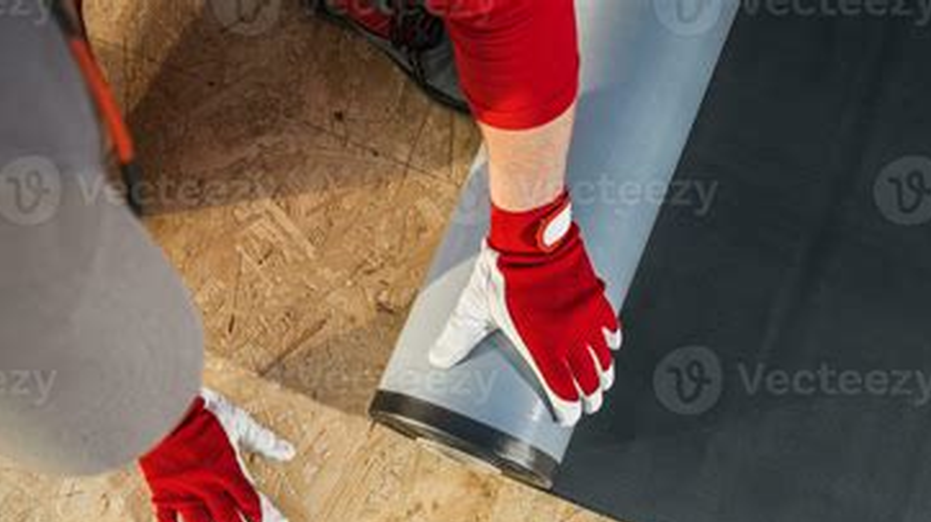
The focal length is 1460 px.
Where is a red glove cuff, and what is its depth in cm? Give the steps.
Position in the image: (533, 227)
Edges: (487, 240), (572, 219)
Size in pixels = sqrt((572 - 487)^2 + (240 - 219)^2) = 88 px
Physical size: about 8.1 cm
Distance from the camera = focal length * physical size / size in pixels = 1460 * 8.1 / 88 = 134.4 cm
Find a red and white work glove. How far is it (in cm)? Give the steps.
Position in the image: (541, 307)
Edges: (492, 204), (587, 412)
Size in pixels = sqrt((587 - 492)^2 + (412 - 204)^2) = 229 px
Physical size: about 22.0 cm
Distance from the camera = focal length * physical size / size in pixels = 1460 * 22.0 / 229 = 140.3 cm
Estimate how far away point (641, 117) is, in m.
1.458
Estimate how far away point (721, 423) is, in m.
1.558
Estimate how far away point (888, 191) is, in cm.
160.9
